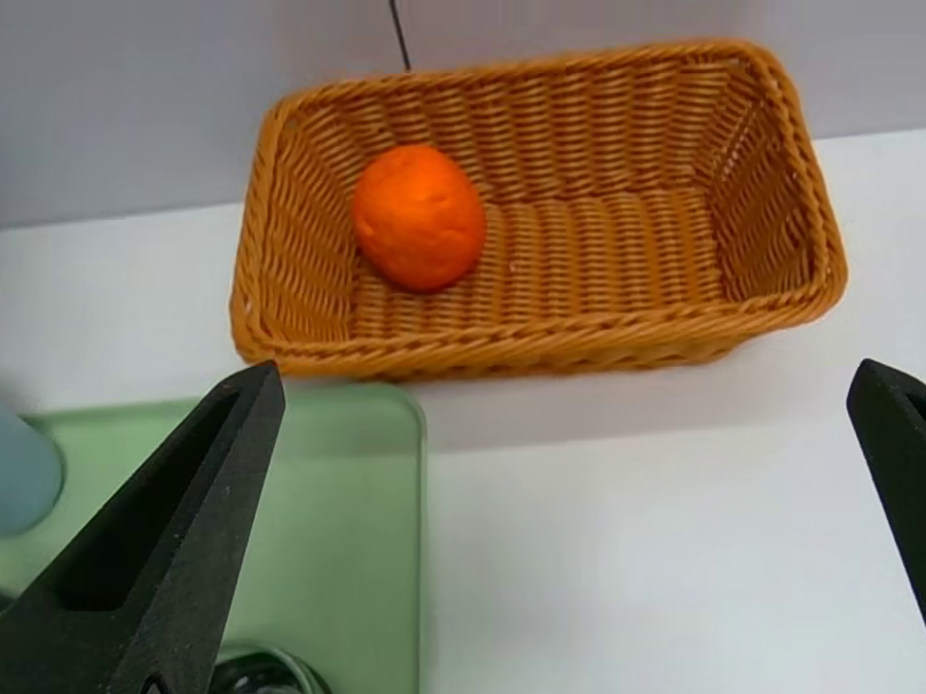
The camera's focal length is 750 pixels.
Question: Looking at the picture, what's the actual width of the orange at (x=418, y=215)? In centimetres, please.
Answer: Around 7.0 cm, I'd say.

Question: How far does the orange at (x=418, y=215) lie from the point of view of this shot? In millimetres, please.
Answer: Roughly 390 mm.

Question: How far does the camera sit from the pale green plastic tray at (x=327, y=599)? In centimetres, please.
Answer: Estimated at 38.5 cm.

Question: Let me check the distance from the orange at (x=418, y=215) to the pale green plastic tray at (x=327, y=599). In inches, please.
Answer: Roughly 8.1 in.

